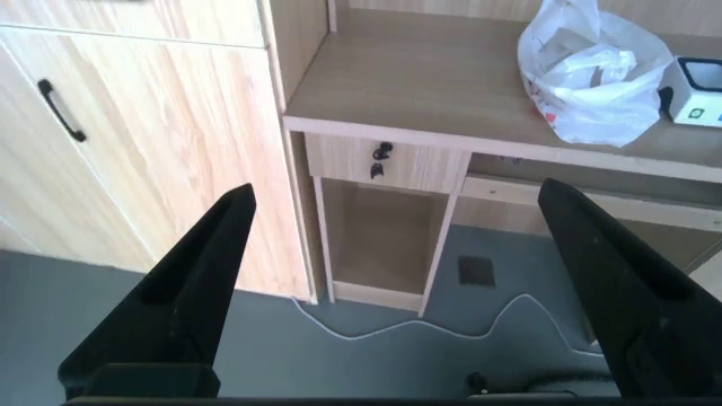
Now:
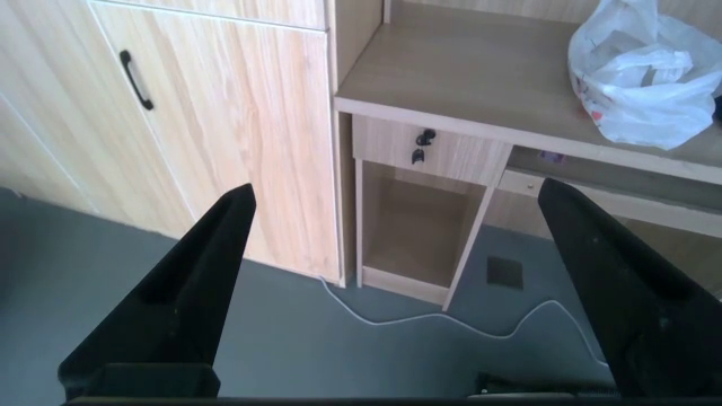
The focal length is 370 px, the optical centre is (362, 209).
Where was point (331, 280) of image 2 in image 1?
[302, 298]
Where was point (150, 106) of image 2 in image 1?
[82, 137]
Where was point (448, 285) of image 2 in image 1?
[422, 292]
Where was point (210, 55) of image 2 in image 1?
[142, 80]
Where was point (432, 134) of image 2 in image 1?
[389, 147]
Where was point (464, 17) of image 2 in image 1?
[412, 21]
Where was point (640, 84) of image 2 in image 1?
[589, 84]
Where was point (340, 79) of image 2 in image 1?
[287, 96]
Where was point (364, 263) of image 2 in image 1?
[335, 278]
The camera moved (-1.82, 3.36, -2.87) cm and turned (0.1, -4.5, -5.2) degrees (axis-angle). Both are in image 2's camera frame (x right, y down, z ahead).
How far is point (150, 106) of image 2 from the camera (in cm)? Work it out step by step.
Same point in image 1: (82, 137)
Lens distortion: small
With the camera's turn undone = (82, 137) rotated by (-0.1, 4.5, 5.2) degrees = (132, 119)
Disparity in x = 132 - 150 = -18 px
Pixels from centre = 132 - 362 = -230 px
Depth = (focal length * move right - pixels from centre * move ahead) / disparity = (370 * (-1.82) - (-230) * (-2.87)) / (-18) = (-673.4 - 660.1) / (-18) = -1333.5 / (-18) = 74.1 cm
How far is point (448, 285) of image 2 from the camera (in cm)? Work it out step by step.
Same point in image 1: (422, 292)
Lens distortion: small
With the camera's turn undone = (422, 292) rotated by (-0.1, 4.5, 5.2) degrees = (444, 300)
Disparity in y = 300 - 285 = 15 px
Pixels from centre = 300 - 209 = 91 px
Depth = (focal length * move down - pixels from centre * move ahead) / disparity = (370 * 3.36 - 91 * (-2.87)) / 15 = (1243.2 - (-261.17)) / 15 = 1504.37 / 15 = 100.3 cm
